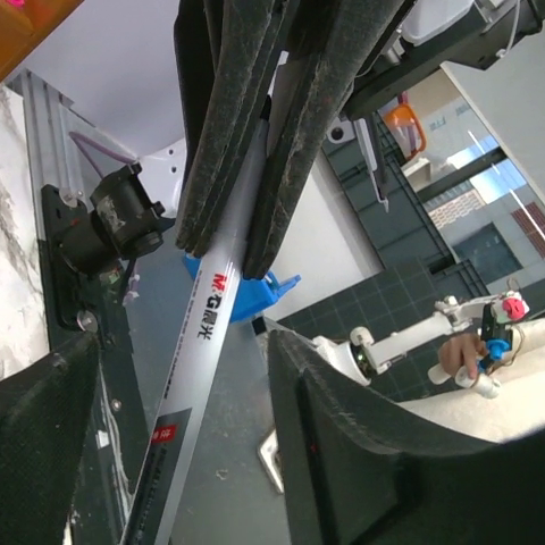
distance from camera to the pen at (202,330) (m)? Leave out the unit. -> 0.107
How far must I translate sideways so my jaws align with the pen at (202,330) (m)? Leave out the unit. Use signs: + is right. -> 0.006
